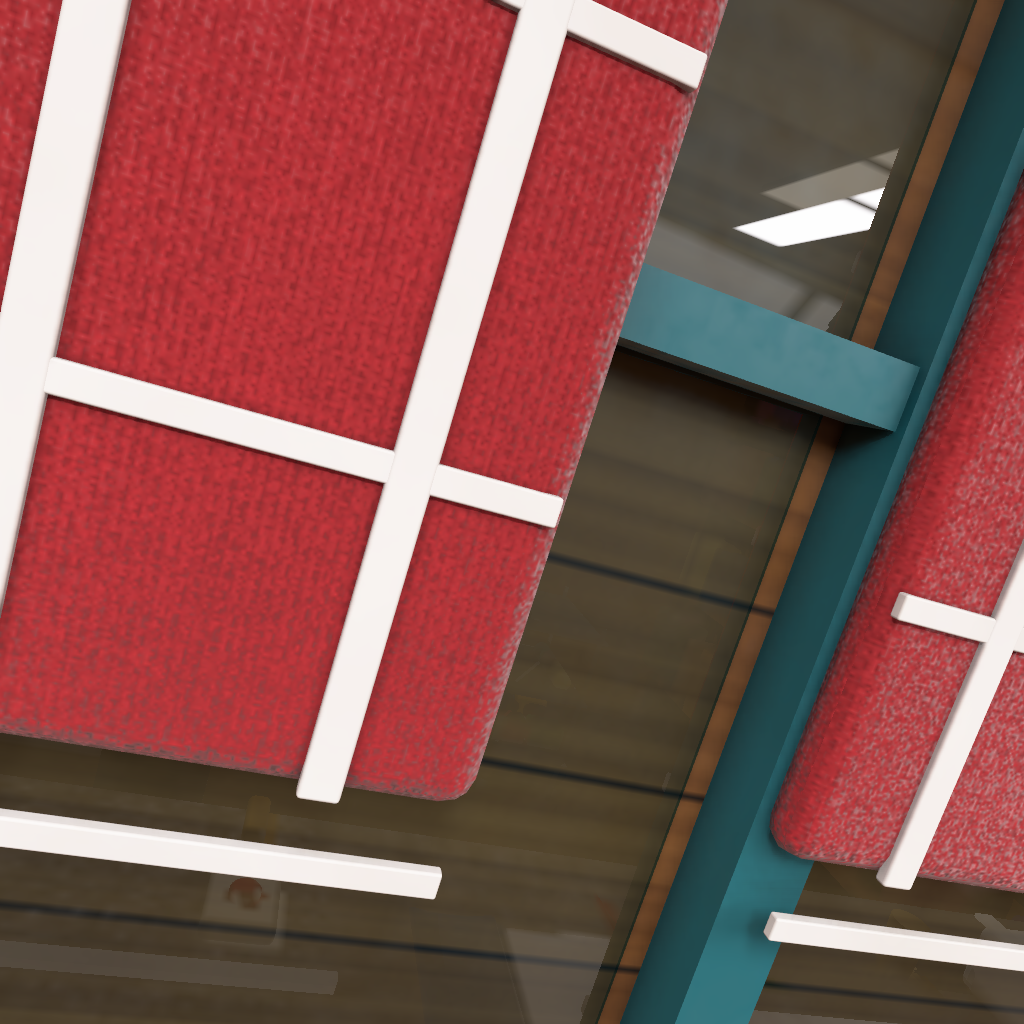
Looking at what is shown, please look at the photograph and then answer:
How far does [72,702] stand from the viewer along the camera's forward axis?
1.488 feet

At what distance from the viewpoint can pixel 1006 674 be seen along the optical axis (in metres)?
0.600

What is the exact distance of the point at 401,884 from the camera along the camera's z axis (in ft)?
1.710

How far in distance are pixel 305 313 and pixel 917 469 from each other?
440 mm

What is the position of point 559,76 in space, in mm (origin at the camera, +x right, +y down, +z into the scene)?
(27, -244, 435)

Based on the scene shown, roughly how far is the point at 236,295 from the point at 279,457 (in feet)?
0.300

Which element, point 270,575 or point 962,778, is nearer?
point 270,575

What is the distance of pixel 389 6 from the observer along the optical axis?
0.409 m

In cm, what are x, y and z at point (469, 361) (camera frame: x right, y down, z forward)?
(-2.5, -8.8, 45.6)

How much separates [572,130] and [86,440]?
0.322 metres

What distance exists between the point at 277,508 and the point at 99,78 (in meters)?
0.233

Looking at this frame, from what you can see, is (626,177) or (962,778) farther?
(962,778)

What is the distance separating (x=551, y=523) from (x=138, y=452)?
0.795 ft

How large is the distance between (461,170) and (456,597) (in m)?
0.252

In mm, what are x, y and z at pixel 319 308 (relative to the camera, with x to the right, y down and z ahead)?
(-108, -114, 435)

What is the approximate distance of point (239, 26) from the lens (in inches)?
15.62

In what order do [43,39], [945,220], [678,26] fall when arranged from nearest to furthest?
[43,39]
[678,26]
[945,220]

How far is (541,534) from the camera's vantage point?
49.5 cm

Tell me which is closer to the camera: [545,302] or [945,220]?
[545,302]

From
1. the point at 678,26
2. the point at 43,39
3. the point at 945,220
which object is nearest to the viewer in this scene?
the point at 43,39

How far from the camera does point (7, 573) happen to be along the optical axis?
427mm

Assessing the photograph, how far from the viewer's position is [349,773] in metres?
0.502

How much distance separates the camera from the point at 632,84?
1.457ft
